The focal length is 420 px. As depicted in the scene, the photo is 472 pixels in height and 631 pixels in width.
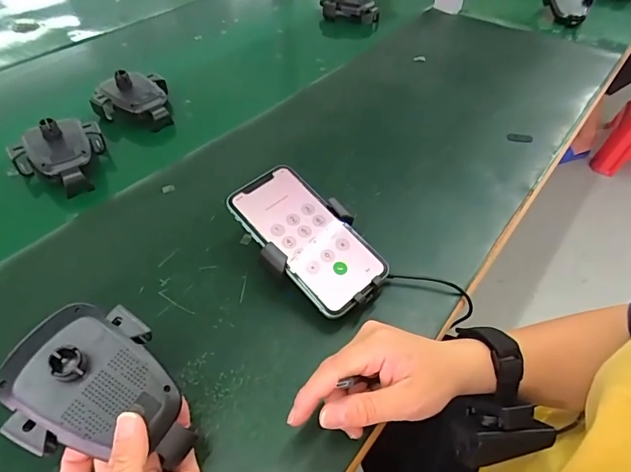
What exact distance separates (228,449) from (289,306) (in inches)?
4.86

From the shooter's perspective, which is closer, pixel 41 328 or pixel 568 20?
pixel 41 328

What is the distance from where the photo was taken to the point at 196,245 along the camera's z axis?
0.414 m

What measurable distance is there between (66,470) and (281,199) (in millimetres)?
253

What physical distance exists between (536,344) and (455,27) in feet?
2.068

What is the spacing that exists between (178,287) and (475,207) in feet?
1.077

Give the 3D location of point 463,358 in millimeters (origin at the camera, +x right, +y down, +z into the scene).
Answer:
(105, 87, 301)

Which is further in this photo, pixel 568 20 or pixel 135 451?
pixel 568 20

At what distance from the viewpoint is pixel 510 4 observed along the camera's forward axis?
835 mm

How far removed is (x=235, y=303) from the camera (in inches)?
14.80

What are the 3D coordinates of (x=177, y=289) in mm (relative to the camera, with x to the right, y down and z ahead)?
(-124, 48, 381)

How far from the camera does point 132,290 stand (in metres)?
0.380

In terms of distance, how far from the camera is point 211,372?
0.333 meters

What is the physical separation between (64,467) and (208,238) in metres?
0.218

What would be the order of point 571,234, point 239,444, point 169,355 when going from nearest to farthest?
1. point 239,444
2. point 169,355
3. point 571,234

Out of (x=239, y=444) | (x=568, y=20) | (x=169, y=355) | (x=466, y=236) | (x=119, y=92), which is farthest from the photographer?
(x=568, y=20)

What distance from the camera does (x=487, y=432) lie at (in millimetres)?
297

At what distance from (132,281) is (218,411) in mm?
148

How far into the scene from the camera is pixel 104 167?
52.2 centimetres

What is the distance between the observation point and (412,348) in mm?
284

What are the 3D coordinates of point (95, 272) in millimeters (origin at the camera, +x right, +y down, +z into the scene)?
(-199, 33, 384)

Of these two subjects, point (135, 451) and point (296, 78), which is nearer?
point (135, 451)

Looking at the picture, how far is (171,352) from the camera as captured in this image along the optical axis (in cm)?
34.2
